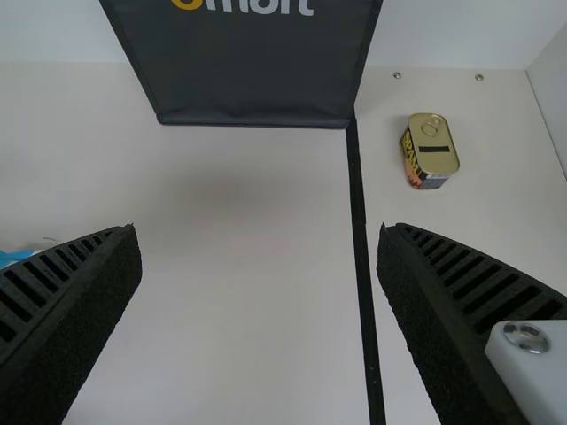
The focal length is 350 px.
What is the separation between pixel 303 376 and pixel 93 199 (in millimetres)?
358

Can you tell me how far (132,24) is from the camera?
0.382m

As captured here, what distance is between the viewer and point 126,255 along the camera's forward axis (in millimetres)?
104

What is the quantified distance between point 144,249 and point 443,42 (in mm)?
546

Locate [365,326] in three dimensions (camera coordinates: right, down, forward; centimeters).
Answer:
(9.6, 13.6, 41.2)

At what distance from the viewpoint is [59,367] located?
7.1cm

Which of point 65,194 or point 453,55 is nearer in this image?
point 65,194

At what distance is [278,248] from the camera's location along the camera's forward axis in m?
0.450

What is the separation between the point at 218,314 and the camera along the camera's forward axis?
16.29 inches

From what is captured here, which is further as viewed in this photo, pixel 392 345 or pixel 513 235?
pixel 513 235

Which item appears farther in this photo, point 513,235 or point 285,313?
point 513,235

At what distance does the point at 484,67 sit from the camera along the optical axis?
0.590m

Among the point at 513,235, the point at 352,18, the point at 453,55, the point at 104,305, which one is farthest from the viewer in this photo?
the point at 453,55

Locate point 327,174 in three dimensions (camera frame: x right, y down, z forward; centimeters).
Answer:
(6.1, -5.3, 49.7)

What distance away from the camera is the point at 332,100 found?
1.578ft

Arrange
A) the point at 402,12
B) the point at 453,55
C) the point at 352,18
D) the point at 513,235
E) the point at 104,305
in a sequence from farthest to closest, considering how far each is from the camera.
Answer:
1. the point at 453,55
2. the point at 402,12
3. the point at 513,235
4. the point at 352,18
5. the point at 104,305

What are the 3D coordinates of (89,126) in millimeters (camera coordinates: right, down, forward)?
(-297, -131, 524)

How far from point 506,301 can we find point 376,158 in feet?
1.498

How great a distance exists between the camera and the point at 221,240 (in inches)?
17.83

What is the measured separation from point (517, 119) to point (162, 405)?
0.641 metres

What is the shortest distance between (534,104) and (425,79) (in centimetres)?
17.9

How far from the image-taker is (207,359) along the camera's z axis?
0.393 metres

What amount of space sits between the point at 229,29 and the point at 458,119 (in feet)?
1.236
